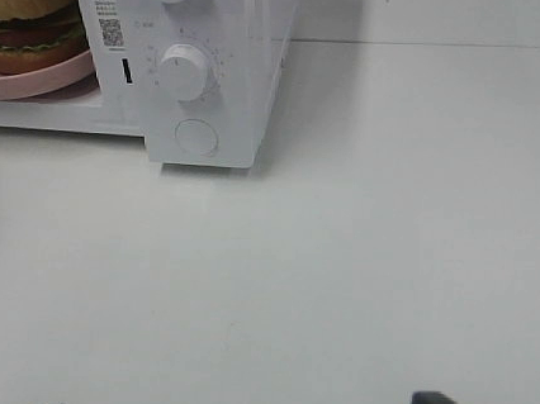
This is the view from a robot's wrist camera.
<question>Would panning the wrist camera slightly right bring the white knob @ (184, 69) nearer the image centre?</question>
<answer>no</answer>
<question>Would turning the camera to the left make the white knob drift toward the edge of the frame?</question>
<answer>no</answer>
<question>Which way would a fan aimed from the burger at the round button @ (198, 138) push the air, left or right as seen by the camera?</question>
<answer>right</answer>
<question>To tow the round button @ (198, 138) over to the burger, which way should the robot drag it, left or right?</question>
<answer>left</answer>
